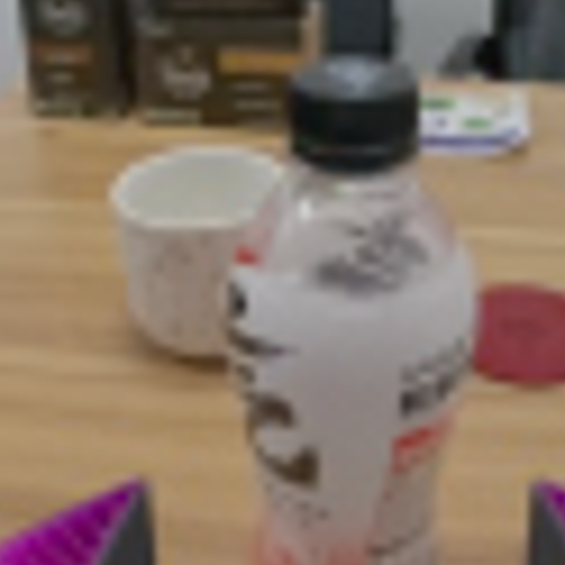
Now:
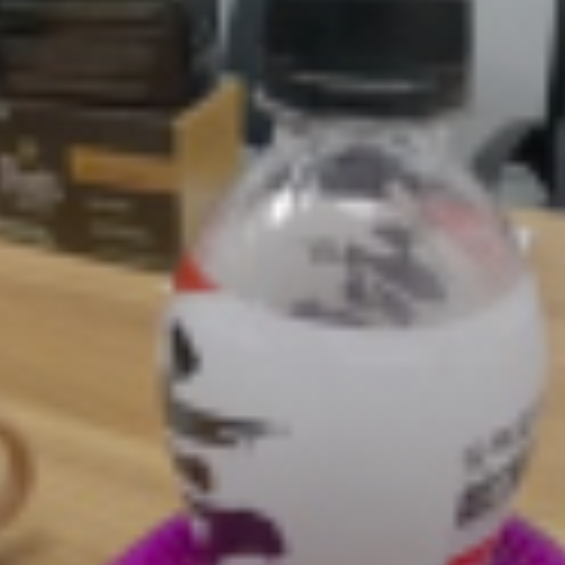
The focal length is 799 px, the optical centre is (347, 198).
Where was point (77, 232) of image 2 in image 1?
[223, 109]
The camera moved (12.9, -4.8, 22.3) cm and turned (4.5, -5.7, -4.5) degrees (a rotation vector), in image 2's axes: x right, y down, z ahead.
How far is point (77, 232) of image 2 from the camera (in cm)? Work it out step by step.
Same point in image 1: (223, 109)
Lens distortion: too large to triangulate
Depth by eye ≈ 46.7 cm
